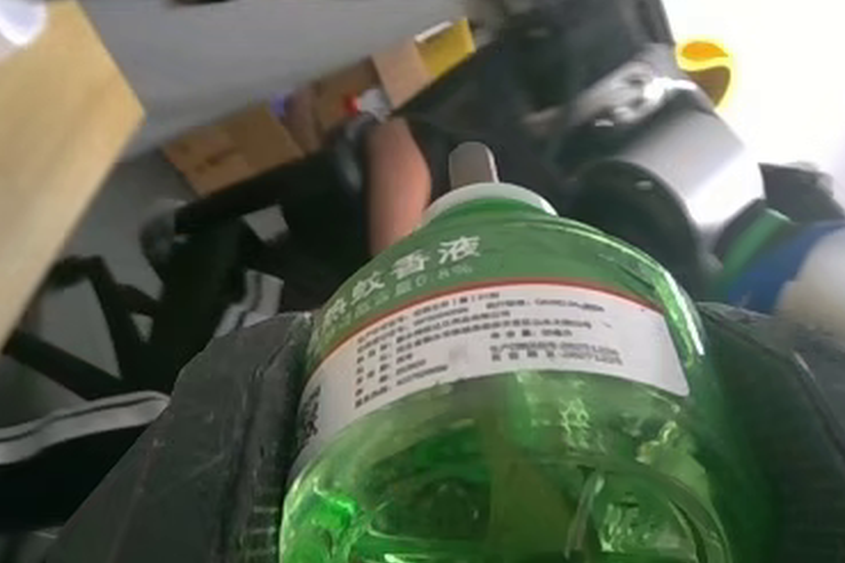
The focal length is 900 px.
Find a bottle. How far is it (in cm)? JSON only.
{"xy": [525, 513], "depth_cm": 7.5}
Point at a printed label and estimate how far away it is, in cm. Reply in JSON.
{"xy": [509, 328], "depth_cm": 7.2}
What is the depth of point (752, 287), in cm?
33.6
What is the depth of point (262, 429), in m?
0.07
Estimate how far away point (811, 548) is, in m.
0.07
